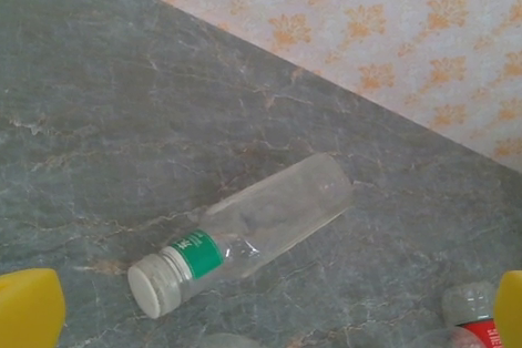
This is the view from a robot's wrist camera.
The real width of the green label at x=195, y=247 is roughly 2.4 cm.
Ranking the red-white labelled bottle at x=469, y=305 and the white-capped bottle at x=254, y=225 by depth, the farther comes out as the red-white labelled bottle.
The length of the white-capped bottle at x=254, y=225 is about 20.4 cm.
